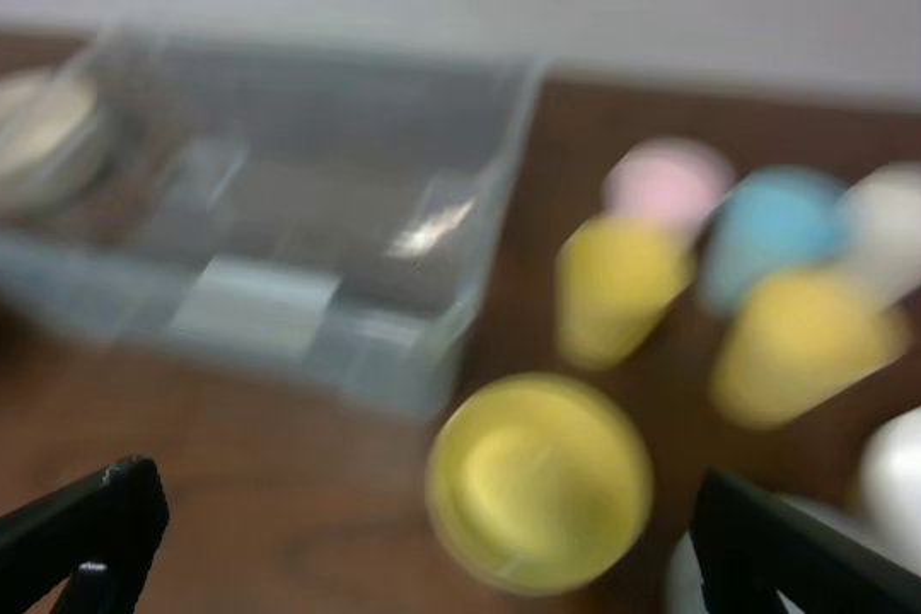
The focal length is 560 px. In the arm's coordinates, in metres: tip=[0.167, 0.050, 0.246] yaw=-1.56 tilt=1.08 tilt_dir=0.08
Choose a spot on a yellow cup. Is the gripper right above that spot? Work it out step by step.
Yellow cup: pixel (623, 273)
Going straight down, the gripper lands: below the picture
Offset right in the picture ≈ 0.116 m
Offset up in the picture ≈ 0.223 m
Picture right, in the arm's axes = (cos(yaw), sin(yaw)) = (cos(-1.56), sin(-1.56)) = (0.011, -1.000)
Picture up, in the arm's axes = (-sin(yaw), cos(yaw)) = (1.000, 0.011)
Move = offset right × picture right + offset up × picture up = 0.116 × (0.011, -1.000) + 0.223 × (1.000, 0.011) = (0.224, -0.114) m
Goal = tip + move = (0.167, 0.050) + (0.224, -0.114) = (0.391, -0.064) m
Distance to move = √(0.224² + (-0.114)²) = 0.251 m
Lined up (within 0.02 m)? 0.251 ≥ 0.02, so no
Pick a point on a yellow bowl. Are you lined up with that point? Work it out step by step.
Yellow bowl: pixel (539, 468)
Going straight down, the gripper lands: below the picture
Offset right in the picture ≈ 0.047 m
Offset up in the picture ≈ 0.102 m
Picture right, in the arm's axes = (cos(yaw), sin(yaw)) = (cos(-1.56), sin(-1.56)) = (0.011, -1.000)
Picture up, in the arm's axes = (-sin(yaw), cos(yaw)) = (1.000, 0.011)
Move = offset right × picture right + offset up × picture up = 0.047 × (0.011, -1.000) + 0.102 × (1.000, 0.011) = (0.103, -0.046) m
Goal = tip + move = (0.167, 0.050) + (0.103, -0.046) = (0.270, 0.004) m
Distance to move = √(0.103² + (-0.046)²) = 0.113 m
Lined up (within 0.02 m)? 0.113 ≥ 0.02, so no
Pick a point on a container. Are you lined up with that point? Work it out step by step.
Container: pixel (272, 244)
Going straight down, the gripper lands: below the picture
Offset right in the picture ≈ -0.163 m
Offset up in the picture ≈ 0.306 m
Picture right, in the arm's axes = (cos(yaw), sin(yaw)) = (cos(-1.56), sin(-1.56)) = (0.011, -1.000)
Picture up, in the arm's axes = (-sin(yaw), cos(yaw)) = (1.000, 0.011)
Move = offset right × picture right + offset up × picture up = -0.163 × (0.011, -1.000) + 0.306 × (1.000, 0.011) = (0.304, 0.166) m
Goal = tip + move = (0.167, 0.050) + (0.304, 0.166) = (0.471, 0.216) m
Distance to move = √(0.304² + 0.166²) = 0.346 m
Lined up (within 0.02 m)? 0.346 ≥ 0.02, so no
